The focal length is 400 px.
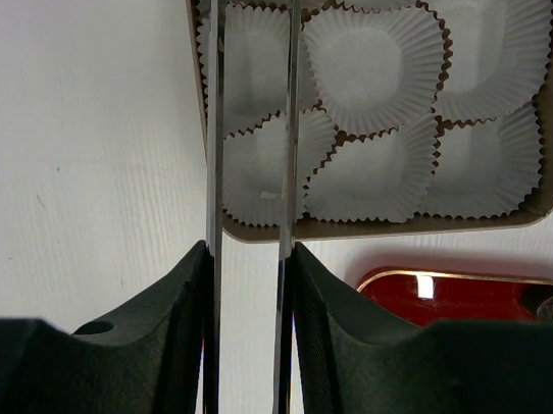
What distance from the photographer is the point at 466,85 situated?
239 mm

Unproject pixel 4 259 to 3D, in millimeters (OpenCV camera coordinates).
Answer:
(-206, 40, 291)

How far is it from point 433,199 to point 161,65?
0.622 ft

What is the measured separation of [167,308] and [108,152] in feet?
0.683

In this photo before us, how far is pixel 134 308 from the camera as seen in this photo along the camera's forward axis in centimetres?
8.6

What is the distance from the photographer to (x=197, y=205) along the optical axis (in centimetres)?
27.6

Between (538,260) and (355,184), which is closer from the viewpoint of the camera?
(355,184)

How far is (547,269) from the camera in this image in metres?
0.289

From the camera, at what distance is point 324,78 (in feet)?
0.731

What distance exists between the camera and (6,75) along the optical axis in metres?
0.250

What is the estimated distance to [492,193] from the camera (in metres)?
0.248

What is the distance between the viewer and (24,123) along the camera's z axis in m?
0.259

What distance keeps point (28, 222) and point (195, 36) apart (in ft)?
0.616

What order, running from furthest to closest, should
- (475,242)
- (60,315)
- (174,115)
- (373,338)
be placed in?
(60,315) → (475,242) → (174,115) → (373,338)

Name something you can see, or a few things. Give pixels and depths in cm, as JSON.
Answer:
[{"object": "tray", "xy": [491, 300], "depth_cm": 29.4}, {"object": "table", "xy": [64, 111], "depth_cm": 25.6}, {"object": "tin", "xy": [390, 227], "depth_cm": 22.9}, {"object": "cups", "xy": [374, 55], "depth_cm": 22.1}]

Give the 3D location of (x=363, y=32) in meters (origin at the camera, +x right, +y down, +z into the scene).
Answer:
(0.047, -0.094, 0.217)

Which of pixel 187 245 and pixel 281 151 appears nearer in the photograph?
pixel 281 151

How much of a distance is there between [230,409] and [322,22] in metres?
0.298
